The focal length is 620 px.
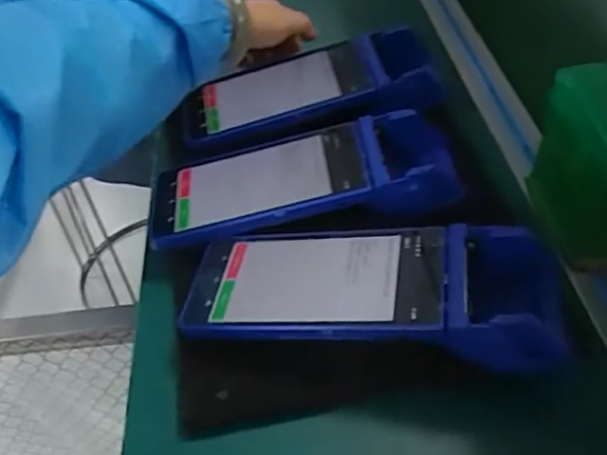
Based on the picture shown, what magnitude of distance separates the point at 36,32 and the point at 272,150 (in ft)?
0.590

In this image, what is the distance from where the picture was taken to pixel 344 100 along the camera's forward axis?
19.40 inches

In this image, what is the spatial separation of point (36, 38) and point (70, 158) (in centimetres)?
7.4

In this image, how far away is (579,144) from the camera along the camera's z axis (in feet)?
1.308

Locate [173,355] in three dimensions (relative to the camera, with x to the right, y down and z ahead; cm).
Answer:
(-8.1, 8.0, 38.1)

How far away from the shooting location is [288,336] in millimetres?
362

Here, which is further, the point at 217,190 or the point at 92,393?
the point at 92,393

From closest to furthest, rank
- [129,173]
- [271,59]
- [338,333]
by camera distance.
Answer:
[338,333] < [271,59] < [129,173]

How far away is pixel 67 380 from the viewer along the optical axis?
1.883 feet

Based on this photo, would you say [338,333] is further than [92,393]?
No

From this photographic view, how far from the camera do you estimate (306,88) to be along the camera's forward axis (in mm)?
577

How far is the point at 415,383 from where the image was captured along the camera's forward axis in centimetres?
36.4

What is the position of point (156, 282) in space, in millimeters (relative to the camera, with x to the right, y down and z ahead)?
(-102, 39, 431)

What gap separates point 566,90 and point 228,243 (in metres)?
0.243

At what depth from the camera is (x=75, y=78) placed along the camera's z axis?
1.288ft

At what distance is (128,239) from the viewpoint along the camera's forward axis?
4.299ft

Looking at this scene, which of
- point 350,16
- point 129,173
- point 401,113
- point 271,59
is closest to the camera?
point 401,113

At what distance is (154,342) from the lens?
39.7cm

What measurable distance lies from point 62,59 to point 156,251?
142 millimetres

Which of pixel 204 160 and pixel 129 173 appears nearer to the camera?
pixel 204 160

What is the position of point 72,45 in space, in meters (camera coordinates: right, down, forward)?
(-0.146, -0.116, 0.391)

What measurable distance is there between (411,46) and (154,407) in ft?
1.320

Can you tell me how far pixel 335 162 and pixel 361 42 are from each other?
0.441 ft
